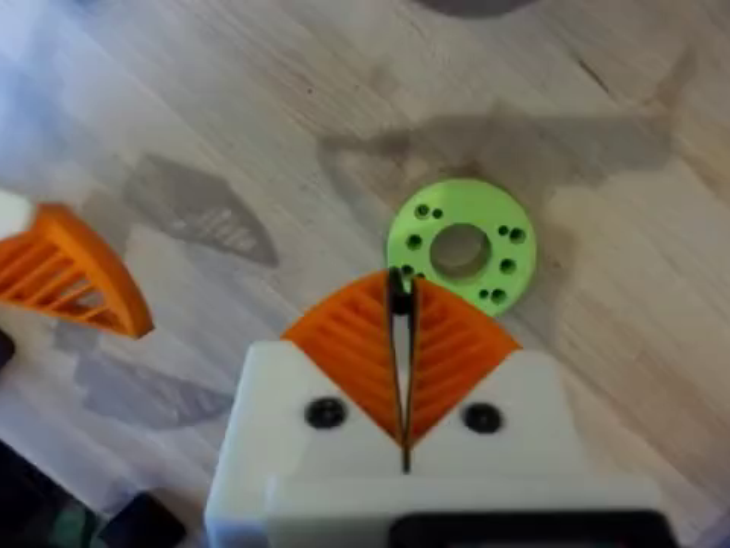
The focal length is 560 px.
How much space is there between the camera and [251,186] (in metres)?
0.350

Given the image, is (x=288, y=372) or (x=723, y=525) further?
(x=723, y=525)

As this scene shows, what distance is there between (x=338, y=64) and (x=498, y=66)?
93mm

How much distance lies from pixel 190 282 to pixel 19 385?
0.150 meters

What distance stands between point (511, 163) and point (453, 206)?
0.153ft

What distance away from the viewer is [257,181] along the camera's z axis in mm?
349

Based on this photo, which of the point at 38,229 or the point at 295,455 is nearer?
the point at 295,455

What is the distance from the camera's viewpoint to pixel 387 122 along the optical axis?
13.07 inches

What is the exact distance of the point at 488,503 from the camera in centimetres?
10.7

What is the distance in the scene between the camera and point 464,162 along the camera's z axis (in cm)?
33.3

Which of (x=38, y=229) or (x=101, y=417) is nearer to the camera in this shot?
(x=38, y=229)

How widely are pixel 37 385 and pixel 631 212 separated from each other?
413 millimetres

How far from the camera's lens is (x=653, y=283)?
13.37 inches

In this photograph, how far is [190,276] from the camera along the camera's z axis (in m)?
0.369

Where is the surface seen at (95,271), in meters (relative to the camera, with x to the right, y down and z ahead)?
(-0.096, -0.001, 0.205)

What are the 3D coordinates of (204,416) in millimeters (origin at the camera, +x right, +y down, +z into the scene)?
(-111, 99, 394)

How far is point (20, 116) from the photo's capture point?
1.163ft

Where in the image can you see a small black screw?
(400, 299)
